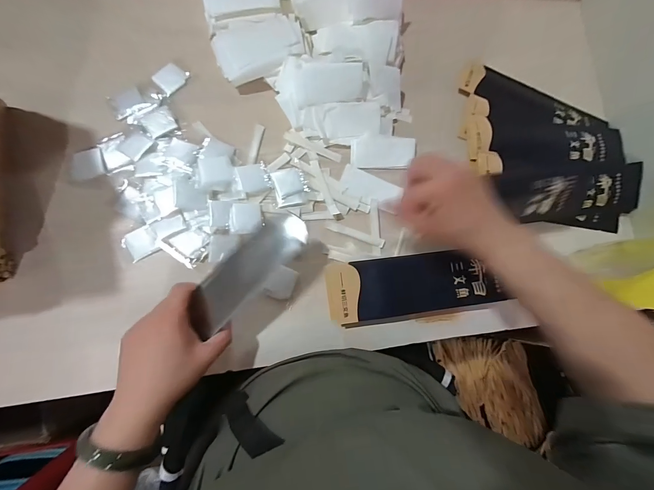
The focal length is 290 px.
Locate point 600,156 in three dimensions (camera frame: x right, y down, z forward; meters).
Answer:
(0.439, -0.142, 0.462)

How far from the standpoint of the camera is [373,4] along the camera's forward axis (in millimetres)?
432

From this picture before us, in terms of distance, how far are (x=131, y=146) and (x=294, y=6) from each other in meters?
0.321

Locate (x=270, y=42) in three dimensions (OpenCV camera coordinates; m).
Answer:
(-0.080, -0.285, 0.404)

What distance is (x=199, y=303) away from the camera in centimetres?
33.6

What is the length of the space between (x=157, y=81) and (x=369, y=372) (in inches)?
19.68

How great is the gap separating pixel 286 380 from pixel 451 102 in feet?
1.736

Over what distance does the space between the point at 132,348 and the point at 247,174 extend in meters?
0.253

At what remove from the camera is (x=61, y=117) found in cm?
40.7

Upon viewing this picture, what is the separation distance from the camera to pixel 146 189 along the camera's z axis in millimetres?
388

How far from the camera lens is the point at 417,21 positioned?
1.894ft

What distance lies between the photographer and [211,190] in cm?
40.0

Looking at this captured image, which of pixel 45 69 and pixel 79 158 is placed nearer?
pixel 79 158

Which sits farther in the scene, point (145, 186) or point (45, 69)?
point (45, 69)

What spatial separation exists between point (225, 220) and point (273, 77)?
0.225m

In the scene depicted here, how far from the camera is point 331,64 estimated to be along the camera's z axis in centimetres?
39.3

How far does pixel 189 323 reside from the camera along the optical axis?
1.048ft

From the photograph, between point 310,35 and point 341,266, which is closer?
point 341,266

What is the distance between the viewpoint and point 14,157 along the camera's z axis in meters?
0.383

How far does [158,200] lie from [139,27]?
0.290 metres

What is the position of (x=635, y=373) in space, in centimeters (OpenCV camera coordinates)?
(25.1, 10.5, 23.4)
